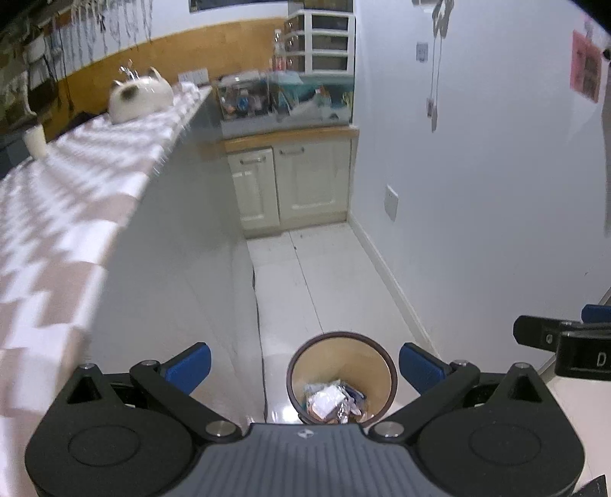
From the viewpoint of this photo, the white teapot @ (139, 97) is 468 mm away.
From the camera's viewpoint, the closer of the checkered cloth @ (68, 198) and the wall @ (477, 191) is the checkered cloth.
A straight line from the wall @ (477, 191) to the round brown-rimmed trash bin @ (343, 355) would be 519 mm long.
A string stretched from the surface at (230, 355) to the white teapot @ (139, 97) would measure 598 mm.
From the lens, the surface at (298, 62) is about 896 mm away.
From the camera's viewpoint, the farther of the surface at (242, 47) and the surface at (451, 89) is the surface at (242, 47).
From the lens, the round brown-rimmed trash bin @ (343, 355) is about 714 mm away.
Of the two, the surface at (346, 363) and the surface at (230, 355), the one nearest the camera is the surface at (230, 355).
